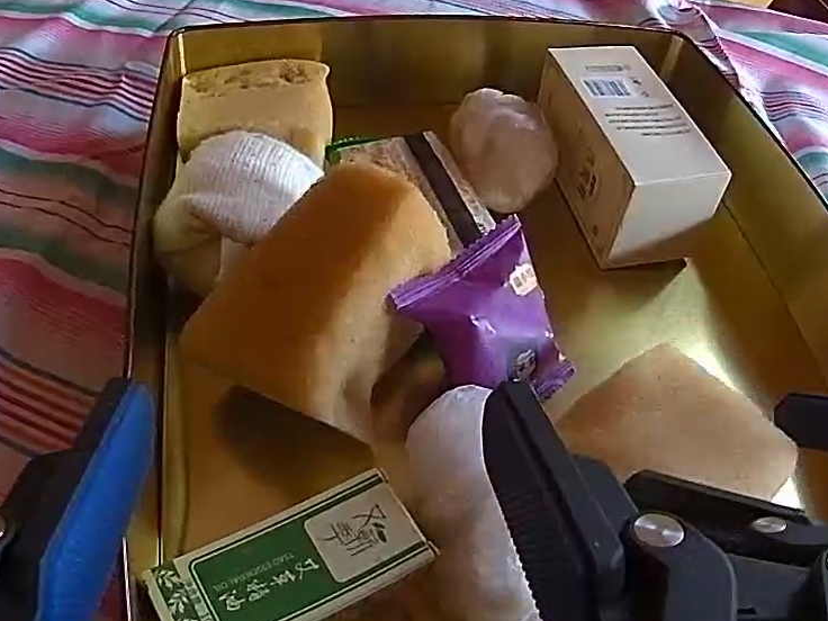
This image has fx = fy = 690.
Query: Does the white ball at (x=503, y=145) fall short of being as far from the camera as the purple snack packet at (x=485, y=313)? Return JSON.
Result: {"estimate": "no"}
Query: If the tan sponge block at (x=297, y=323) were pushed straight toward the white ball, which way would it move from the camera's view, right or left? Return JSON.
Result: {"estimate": "right"}
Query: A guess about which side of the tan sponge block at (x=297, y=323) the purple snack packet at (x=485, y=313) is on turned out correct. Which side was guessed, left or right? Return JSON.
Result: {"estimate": "right"}
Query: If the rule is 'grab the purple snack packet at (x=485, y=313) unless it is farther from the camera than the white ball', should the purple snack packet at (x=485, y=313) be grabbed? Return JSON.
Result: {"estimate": "yes"}
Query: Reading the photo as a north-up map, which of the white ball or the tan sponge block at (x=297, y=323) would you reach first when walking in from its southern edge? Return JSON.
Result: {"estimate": "the tan sponge block"}
